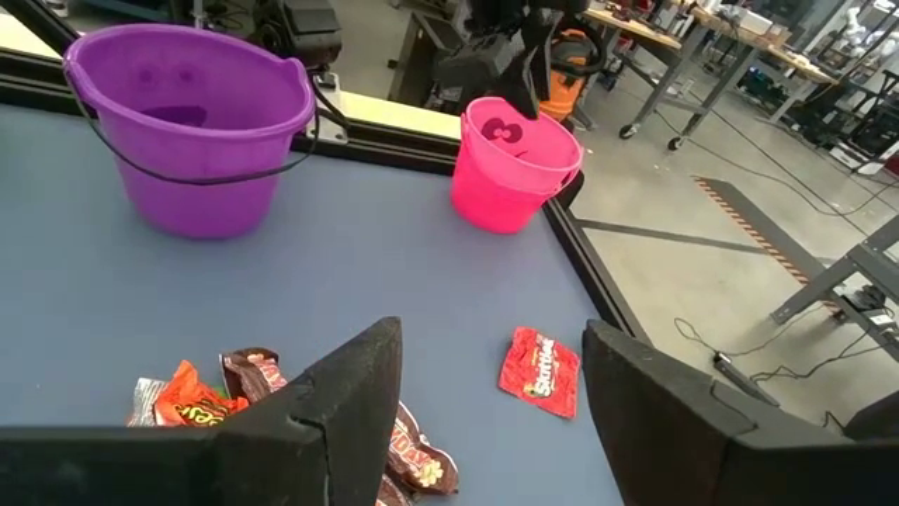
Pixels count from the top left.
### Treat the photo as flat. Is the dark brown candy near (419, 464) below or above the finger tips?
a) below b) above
a

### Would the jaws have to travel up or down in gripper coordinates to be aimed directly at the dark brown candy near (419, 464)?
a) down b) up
a

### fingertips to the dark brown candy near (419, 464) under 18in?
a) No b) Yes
b

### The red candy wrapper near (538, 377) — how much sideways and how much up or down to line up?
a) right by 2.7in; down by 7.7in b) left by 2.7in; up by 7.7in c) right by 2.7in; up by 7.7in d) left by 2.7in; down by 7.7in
a

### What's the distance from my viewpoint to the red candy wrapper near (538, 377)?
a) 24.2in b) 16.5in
b

